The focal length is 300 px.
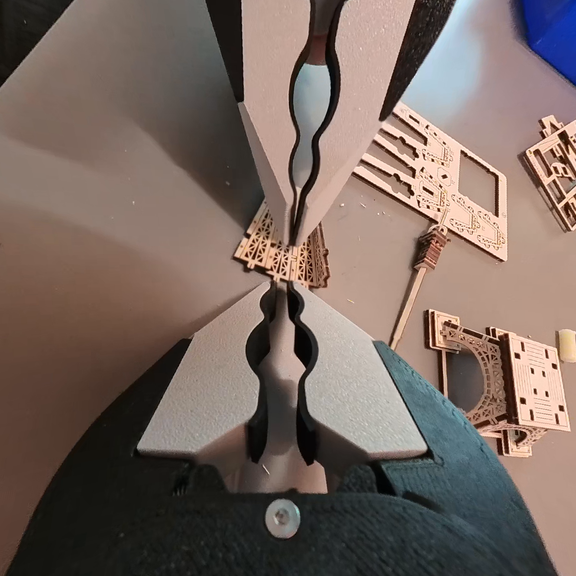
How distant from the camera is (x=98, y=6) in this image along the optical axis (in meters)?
0.166

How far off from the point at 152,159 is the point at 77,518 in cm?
14.9

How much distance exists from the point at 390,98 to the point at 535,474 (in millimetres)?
244

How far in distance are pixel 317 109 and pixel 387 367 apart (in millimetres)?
191

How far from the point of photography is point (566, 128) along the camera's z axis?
0.354m

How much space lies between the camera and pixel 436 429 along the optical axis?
6.6 centimetres

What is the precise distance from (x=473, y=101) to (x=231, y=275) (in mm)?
307

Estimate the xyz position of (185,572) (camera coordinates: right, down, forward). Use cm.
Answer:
(-1.5, 4.2, 4.0)

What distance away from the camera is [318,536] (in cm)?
4.5

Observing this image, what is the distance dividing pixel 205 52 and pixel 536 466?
0.336m

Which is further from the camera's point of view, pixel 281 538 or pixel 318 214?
pixel 318 214

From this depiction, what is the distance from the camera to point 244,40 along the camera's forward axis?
118mm

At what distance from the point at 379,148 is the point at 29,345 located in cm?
23.4

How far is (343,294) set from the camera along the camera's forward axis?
17.5 centimetres

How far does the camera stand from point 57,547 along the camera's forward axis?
1.78 inches

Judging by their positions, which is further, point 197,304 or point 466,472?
point 197,304

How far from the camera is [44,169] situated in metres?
0.130

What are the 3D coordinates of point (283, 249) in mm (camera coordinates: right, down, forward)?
(-3, -19, 164)

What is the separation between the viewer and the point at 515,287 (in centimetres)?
24.5

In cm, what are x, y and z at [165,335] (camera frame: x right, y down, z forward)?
(-5.4, 2.2, 12.9)
